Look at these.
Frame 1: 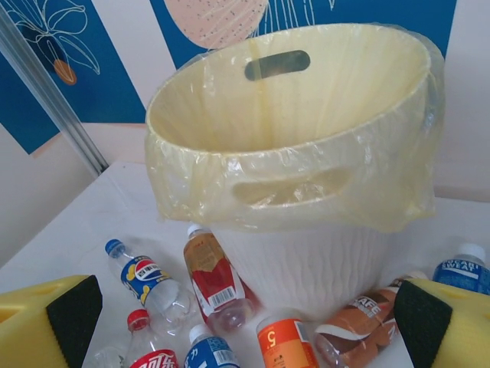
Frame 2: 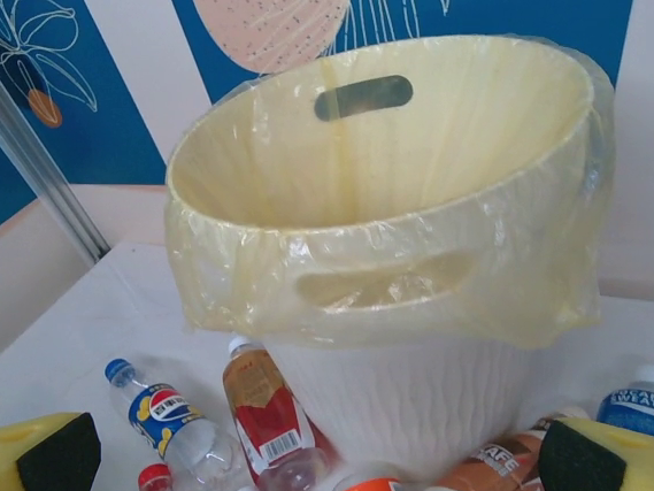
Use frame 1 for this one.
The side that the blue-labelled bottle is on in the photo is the left.
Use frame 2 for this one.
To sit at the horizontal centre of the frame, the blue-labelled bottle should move right.
